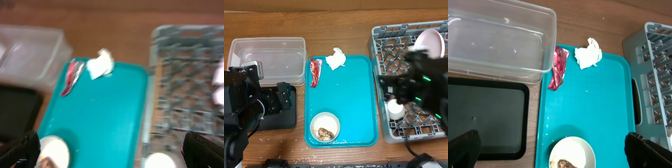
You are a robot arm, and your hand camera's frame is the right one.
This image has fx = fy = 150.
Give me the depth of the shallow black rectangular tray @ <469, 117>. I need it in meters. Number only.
0.370
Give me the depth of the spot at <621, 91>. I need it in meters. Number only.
0.516
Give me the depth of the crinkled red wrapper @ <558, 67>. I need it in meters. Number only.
0.460
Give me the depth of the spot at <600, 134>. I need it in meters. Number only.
0.454
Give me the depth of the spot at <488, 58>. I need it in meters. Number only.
0.422
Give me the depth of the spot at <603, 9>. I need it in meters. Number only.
0.603
